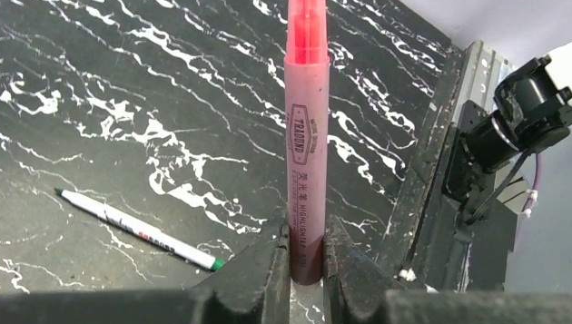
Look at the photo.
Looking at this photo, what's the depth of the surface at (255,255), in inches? 3.9 in.
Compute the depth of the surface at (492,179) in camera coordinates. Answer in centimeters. 50.5 cm.
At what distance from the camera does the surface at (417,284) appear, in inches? 15.0 in.
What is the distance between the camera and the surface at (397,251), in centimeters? 39.6 cm.
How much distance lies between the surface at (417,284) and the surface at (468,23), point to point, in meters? 0.515 m.
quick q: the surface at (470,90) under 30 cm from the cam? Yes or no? No.
